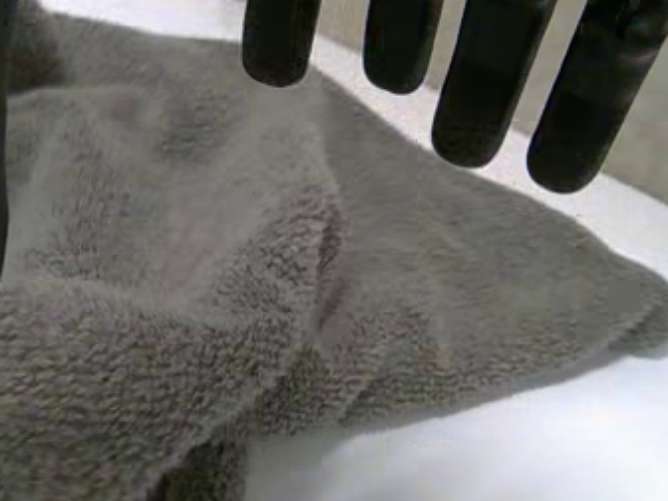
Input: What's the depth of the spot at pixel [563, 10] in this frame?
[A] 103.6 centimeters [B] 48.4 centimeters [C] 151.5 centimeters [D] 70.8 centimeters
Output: D
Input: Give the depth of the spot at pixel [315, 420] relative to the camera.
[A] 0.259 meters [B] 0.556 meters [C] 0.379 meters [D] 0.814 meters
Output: A
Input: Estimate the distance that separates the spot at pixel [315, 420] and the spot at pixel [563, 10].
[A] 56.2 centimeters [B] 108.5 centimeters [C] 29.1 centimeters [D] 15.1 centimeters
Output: A
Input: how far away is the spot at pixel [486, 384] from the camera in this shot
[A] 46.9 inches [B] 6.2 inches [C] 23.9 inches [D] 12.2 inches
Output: D
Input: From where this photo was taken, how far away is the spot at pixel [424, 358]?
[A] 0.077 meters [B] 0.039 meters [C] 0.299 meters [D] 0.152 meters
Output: C
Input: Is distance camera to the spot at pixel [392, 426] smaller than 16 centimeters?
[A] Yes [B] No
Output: B
